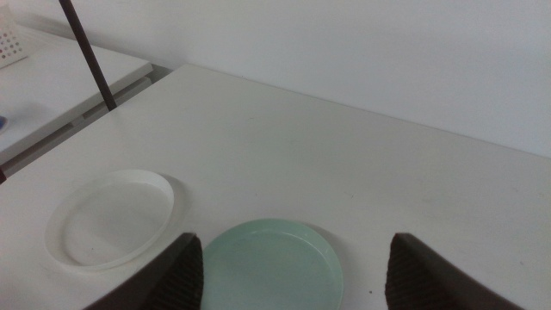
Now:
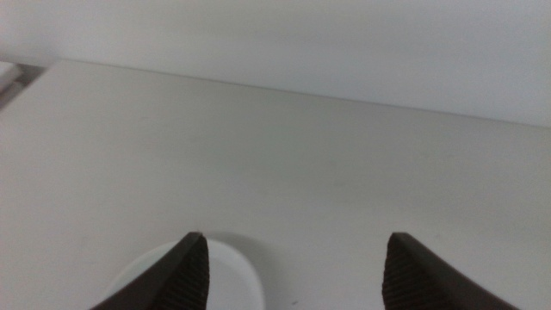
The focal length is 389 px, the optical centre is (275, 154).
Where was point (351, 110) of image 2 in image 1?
[444, 138]
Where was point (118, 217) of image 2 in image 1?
[217, 191]
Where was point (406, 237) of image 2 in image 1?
on the gripper
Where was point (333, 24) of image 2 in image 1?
[440, 53]
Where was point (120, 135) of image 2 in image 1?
[228, 128]
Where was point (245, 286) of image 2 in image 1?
[321, 269]
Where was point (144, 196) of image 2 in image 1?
[241, 179]
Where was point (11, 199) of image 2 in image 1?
[133, 163]
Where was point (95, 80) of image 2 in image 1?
[213, 82]
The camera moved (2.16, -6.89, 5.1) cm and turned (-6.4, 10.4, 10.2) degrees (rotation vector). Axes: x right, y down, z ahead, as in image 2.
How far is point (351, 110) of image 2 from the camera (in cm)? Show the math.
Match in image 1: (444, 138)
Lens distortion: small
Corrected for the turn = (444, 138) rotated by (6.4, -10.4, -10.2) degrees = (359, 74)
Shift in y = 74 - 110 = -36 px
Pixels from centre = 74 - 154 = -80 px
Depth = (focal length * move down - pixels from centre * move ahead) / shift = (389 * (-6.89) - (-80) * 5.1) / (-36) = (-2680.21 - (-408)) / (-36) = -2272.21 / (-36) = 63.1 cm
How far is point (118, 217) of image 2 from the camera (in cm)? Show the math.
Match in image 1: (217, 191)
Lens distortion: small
Corrected for the turn = (217, 191) rotated by (6.4, -10.4, -10.2) degrees = (147, 165)
Shift in y = 165 - 217 = -52 px
Pixels from centre = 165 - 154 = 11 px
Depth = (focal length * move down - pixels from centre * move ahead) / shift = (389 * (-6.89) - 11 * 5.1) / (-52) = (-2680.21 - 56.1) / (-52) = -2736.31 / (-52) = 52.6 cm
